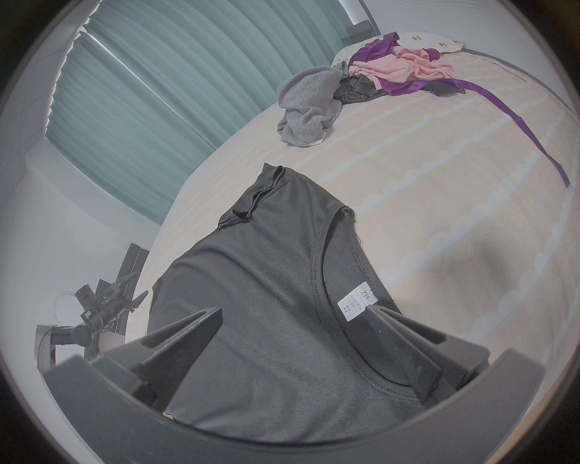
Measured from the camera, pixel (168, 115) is 1000 mm away.
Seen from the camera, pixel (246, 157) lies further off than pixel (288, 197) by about 242 mm.
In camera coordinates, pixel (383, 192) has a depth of 153 mm.
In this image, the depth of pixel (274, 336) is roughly 140 mm.
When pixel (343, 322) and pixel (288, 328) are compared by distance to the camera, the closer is pixel (343, 322).
